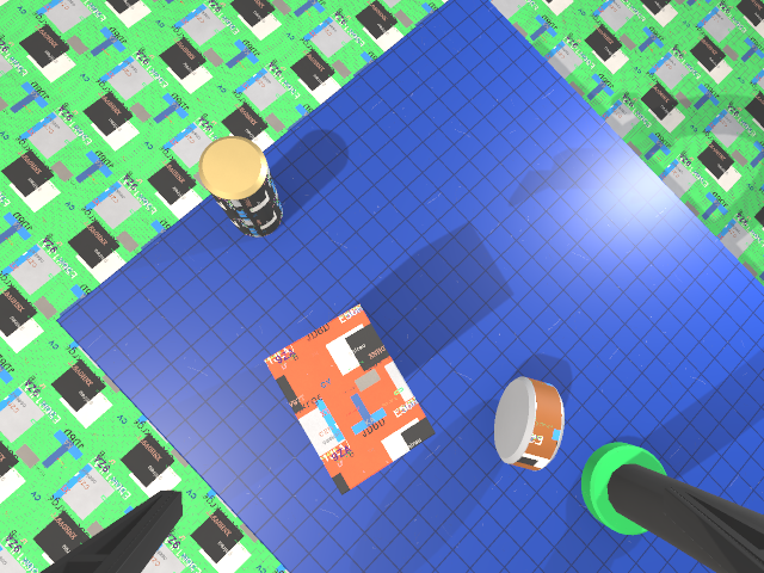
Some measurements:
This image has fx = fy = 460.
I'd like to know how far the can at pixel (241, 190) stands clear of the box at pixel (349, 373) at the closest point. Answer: about 0.122 meters
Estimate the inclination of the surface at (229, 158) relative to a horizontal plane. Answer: about 0°
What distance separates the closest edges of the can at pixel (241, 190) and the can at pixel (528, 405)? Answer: about 0.292 meters
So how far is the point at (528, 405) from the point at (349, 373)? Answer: about 0.233 meters
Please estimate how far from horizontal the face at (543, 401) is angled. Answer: about 34°
